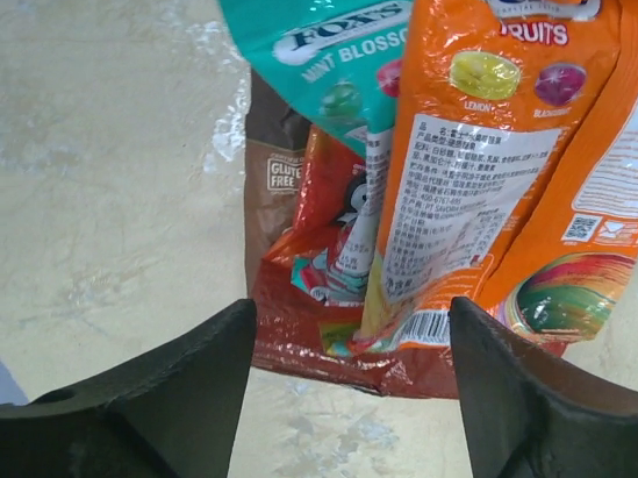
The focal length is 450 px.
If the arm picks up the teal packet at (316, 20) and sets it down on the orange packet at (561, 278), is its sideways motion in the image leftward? no
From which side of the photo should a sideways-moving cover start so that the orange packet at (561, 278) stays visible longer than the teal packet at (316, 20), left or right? left
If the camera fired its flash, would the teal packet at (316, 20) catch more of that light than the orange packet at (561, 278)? yes
